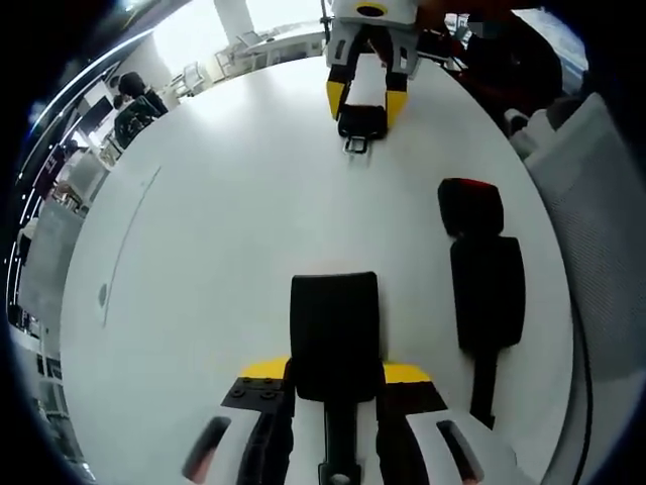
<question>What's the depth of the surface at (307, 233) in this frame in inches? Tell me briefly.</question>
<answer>The surface at (307, 233) sits about 6.8 in away.</answer>
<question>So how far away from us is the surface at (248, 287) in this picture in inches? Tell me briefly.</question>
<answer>It's 6.4 in away.</answer>
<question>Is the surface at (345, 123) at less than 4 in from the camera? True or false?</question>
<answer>False.</answer>
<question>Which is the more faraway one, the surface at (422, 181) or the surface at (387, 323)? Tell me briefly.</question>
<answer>That's the surface at (422, 181).</answer>
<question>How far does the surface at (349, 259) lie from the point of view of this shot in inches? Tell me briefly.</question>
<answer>I'd estimate 6.3 in.</answer>
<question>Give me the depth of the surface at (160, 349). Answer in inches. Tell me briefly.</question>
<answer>About 5.9 in from the camera.</answer>
